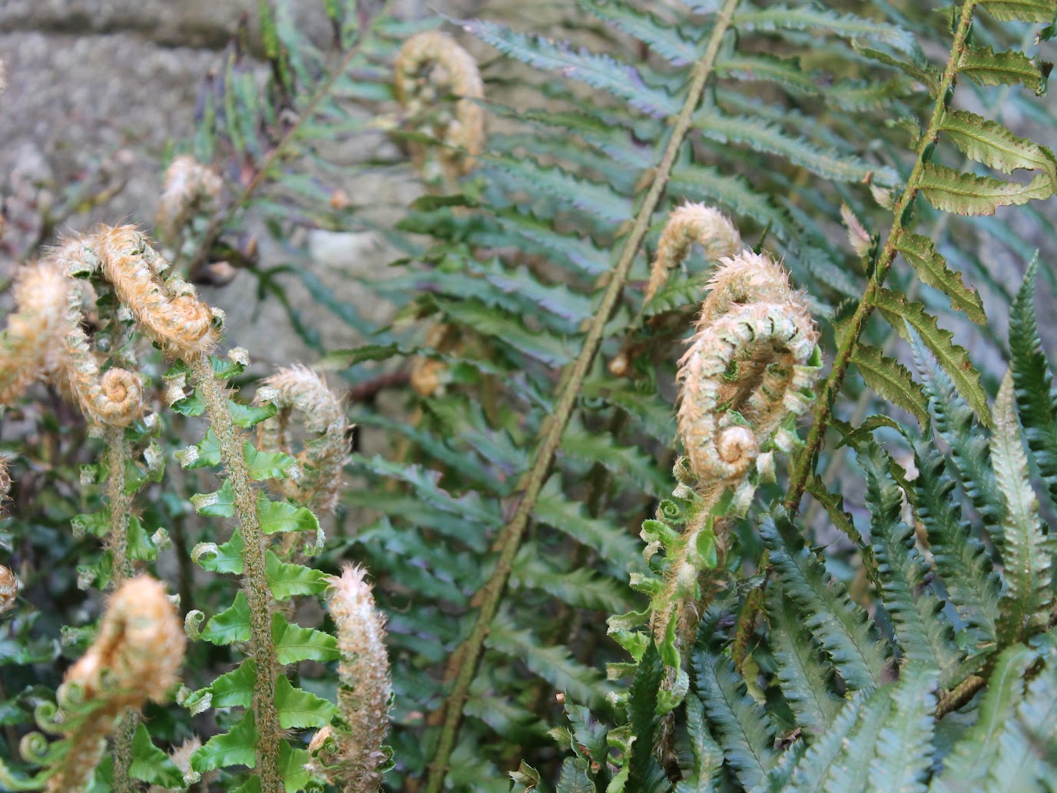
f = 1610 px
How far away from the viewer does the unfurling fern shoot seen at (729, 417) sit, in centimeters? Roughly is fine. The unfurling fern shoot seen at (729, 417) sits about 47 cm away.
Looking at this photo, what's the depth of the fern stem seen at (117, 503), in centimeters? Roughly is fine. I'd say 53 cm.
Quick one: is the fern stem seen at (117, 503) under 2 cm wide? yes
